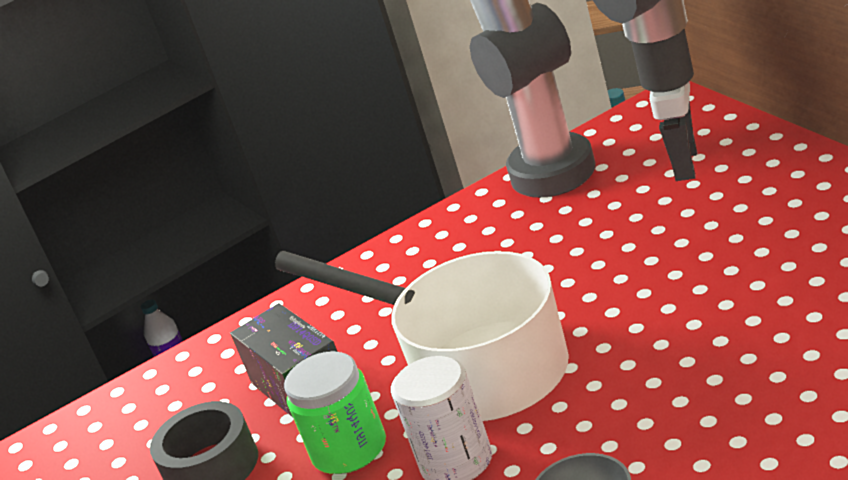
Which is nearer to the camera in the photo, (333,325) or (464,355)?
(464,355)

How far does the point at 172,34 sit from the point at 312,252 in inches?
18.68

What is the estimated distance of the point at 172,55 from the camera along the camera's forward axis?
2.720 m

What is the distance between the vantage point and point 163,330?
283.5 cm

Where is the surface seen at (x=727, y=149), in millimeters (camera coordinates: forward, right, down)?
(1817, 375, -112)

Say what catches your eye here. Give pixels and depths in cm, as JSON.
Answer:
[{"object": "pot", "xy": [470, 318], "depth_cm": 163.3}]

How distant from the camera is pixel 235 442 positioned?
151.6 cm

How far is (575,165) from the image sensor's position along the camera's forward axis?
1.822 meters

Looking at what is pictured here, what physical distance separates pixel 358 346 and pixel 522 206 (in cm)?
30.1

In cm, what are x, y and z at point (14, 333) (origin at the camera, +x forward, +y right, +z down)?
(252.8, -70.3, 16.1)

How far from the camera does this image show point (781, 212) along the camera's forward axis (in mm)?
1672

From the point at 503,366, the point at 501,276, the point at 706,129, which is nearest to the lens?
the point at 503,366

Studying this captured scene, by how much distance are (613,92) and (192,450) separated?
199.9 centimetres

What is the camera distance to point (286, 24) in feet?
8.009

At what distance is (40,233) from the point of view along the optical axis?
271.8 centimetres

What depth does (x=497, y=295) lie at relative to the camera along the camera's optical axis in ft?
5.306

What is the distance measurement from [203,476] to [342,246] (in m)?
1.220

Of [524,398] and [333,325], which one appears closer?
[524,398]
